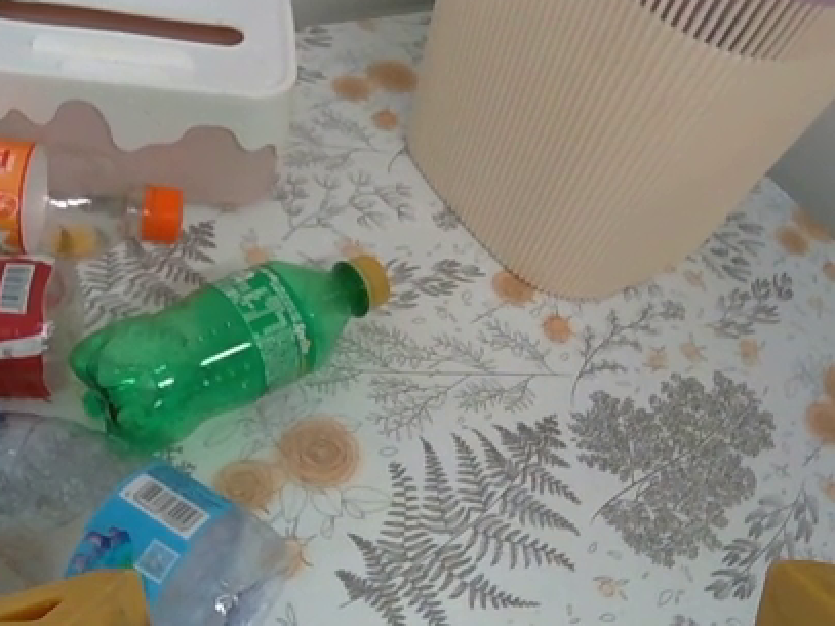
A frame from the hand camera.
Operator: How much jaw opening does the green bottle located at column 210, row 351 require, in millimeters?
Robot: 56mm
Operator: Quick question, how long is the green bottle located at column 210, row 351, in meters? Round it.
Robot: 0.15m
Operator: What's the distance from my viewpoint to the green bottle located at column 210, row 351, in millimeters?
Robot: 361mm
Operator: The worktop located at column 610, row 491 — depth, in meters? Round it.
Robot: 0.44m
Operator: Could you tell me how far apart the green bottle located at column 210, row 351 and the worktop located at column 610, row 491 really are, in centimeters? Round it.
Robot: 23cm
